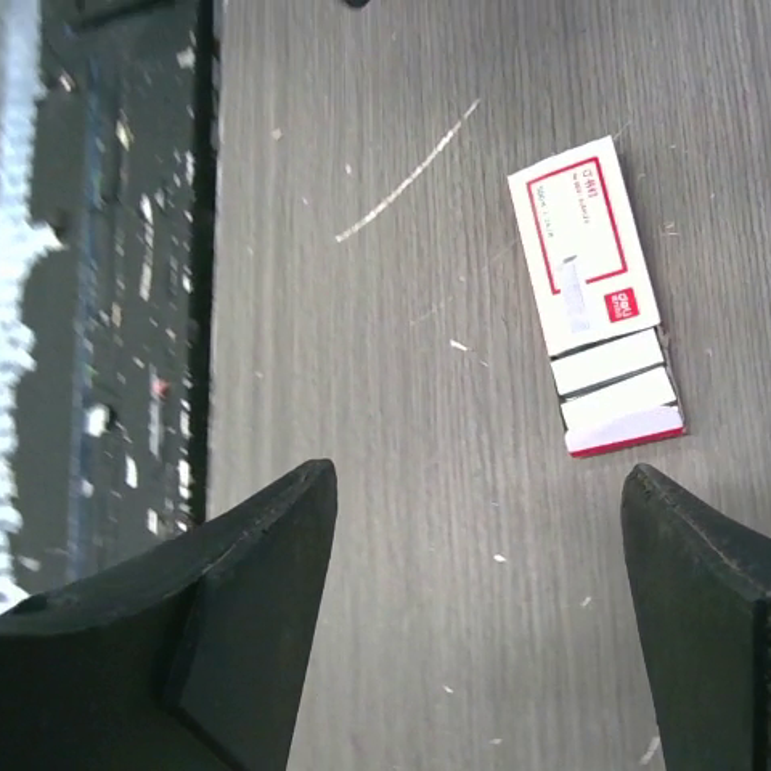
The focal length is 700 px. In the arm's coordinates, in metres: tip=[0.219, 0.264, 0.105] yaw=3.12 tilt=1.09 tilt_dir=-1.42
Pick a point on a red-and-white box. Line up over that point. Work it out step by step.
Red-and-white box: at (574, 216)
Where the gripper would land: (562, 495)
Offset right in the picture ≈ 0.009 m
Offset up in the picture ≈ 0.092 m
Picture right, in the arm's axes = (cos(yaw), sin(yaw)) = (cos(3.12), sin(3.12)) = (-1.000, 0.022)
Picture up, in the arm's axes = (-sin(yaw), cos(yaw)) = (-0.022, -1.000)
Move = offset right × picture right + offset up × picture up = 0.009 × (-1.000, 0.022) + 0.092 × (-0.022, -1.000) = (-0.011, -0.092) m
Target = tip + move = (0.219, 0.264) + (-0.011, -0.092) = (0.208, 0.172) m
Length of the move = √((-0.011)² + (-0.092)²) = 0.093 m
Lined up already (within 0.02 m)? 0.093 ≥ 0.02, so no
